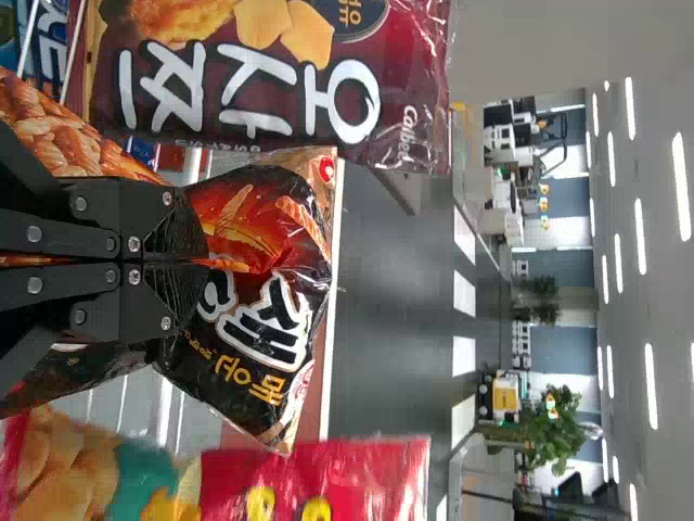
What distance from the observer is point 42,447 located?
21.3cm

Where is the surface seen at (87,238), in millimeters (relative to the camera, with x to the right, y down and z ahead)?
(-65, -5, 104)

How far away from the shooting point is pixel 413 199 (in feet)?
5.284

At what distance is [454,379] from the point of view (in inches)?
201.45

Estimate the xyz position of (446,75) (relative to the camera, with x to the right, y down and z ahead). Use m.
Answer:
(0.063, -0.122, 0.284)

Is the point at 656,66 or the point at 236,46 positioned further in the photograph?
the point at 656,66

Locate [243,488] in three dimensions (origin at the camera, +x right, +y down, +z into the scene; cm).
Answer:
(-5.3, 11.3, 20.7)

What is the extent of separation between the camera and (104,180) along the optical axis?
0.113 m

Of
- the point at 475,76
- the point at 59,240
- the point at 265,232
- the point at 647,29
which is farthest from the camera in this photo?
the point at 475,76

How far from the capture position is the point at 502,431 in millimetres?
5754

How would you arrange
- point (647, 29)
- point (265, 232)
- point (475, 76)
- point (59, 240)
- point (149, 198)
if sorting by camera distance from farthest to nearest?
1. point (475, 76)
2. point (647, 29)
3. point (265, 232)
4. point (149, 198)
5. point (59, 240)

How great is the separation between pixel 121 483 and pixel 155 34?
239 mm

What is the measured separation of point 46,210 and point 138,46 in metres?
0.185

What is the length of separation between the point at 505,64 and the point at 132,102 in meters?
2.074

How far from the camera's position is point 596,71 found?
74.17 inches

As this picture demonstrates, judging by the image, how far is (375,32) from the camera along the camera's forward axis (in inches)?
10.22

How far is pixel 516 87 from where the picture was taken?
2.076 m

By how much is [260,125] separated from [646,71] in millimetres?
2189

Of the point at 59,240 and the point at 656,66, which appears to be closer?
the point at 59,240

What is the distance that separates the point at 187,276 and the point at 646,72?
230.1 centimetres

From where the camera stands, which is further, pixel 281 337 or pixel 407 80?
pixel 407 80

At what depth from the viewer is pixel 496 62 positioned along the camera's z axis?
6.447 ft

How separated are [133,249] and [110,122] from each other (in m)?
0.166
